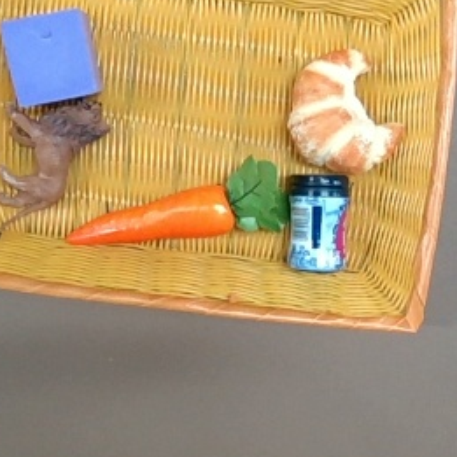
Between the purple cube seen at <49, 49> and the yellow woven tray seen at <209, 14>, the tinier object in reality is the purple cube.
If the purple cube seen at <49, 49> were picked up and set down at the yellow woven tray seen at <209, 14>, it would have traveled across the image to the right.
